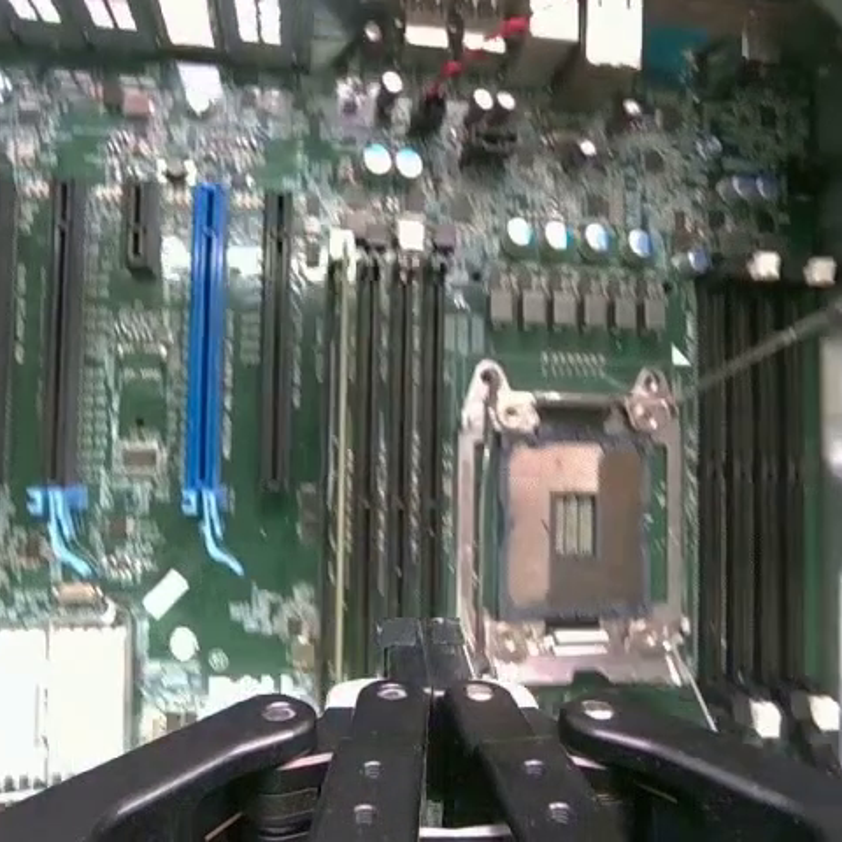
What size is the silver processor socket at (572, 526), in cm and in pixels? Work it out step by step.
True span ≈ 8.9 cm
Edges: (572, 393), (572, 681)
Span in pixels = 681 - 393 = 288 px
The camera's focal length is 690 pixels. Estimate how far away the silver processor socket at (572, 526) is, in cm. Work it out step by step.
Distance = focal length · true span / span in pixels = 690 · 8.9 / 288 = 21.3 cm
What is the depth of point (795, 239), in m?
0.241
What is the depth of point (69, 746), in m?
0.192
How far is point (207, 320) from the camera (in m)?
0.204
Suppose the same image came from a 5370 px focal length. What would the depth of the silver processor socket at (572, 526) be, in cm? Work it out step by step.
Distance = focal length · true span / span in pixels = 5370 · 8.9 / 288 = 165.9 cm
